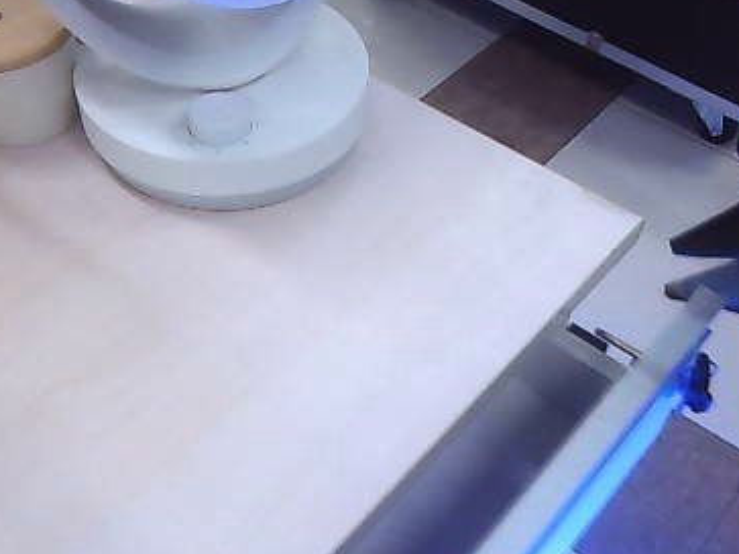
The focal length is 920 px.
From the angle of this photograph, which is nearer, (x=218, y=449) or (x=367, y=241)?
(x=218, y=449)

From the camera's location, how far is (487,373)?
54.8 centimetres

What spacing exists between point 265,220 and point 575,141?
136.3 centimetres

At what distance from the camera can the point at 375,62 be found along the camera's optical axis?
2023 mm

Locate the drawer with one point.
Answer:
[509,516]

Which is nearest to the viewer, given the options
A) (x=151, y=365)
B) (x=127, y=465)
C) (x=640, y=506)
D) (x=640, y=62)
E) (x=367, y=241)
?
(x=127, y=465)

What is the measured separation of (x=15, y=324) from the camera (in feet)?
1.84

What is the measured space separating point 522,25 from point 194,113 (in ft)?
5.46

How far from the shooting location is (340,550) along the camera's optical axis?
475 mm

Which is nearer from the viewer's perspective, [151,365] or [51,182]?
[151,365]

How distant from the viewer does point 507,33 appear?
6.933ft

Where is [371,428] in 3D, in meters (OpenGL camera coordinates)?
(0.001, -0.086, -0.520)

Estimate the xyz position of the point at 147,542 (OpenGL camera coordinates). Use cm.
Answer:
(-11.4, -13.7, -46.9)

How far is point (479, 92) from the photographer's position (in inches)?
77.45

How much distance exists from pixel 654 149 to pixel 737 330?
0.45 meters

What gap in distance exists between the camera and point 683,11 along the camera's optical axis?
173.3cm

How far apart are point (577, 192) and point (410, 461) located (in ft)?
0.83

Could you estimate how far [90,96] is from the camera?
24.65 inches
